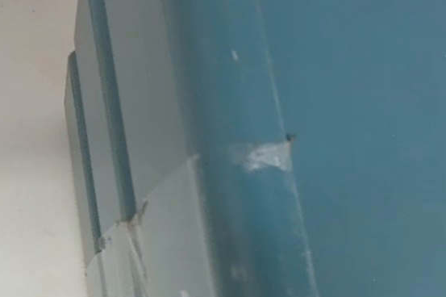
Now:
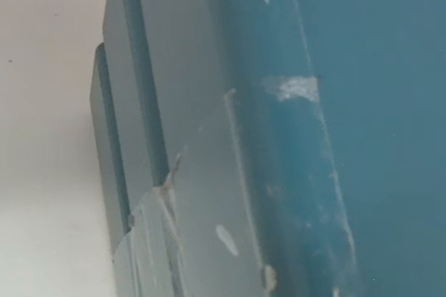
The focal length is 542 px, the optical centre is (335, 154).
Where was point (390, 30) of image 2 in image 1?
[366, 69]
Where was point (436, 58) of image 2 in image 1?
[415, 100]
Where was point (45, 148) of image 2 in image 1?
[18, 150]
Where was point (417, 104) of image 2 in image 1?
[392, 152]
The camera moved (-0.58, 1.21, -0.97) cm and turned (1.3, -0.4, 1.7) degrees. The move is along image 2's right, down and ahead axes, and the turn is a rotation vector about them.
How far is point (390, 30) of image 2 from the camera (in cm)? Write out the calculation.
Match in image 1: (366, 69)
Lens distortion: small, but non-square pixels can throw off triangulation
Depth by eye ≈ 12.2 cm
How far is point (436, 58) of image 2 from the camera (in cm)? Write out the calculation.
Match in image 1: (415, 100)
Lens distortion: small, but non-square pixels can throw off triangulation
Depth by eye ≈ 12.7 cm
